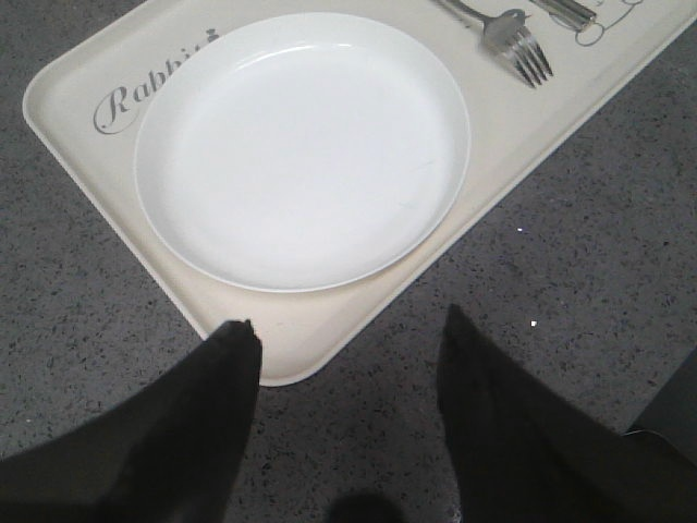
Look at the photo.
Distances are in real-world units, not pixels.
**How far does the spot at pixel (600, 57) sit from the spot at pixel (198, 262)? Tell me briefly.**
About 26.3 cm apart.

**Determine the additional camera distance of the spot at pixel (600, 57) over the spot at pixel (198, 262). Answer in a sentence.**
Depth difference is 5.0 cm.

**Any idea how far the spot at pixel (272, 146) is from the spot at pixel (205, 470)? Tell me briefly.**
About 24.2 cm apart.

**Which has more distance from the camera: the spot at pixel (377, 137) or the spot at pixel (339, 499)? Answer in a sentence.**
The spot at pixel (377, 137) lies farther out.

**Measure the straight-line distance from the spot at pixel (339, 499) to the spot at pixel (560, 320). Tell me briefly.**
Approximately 13.1 cm.

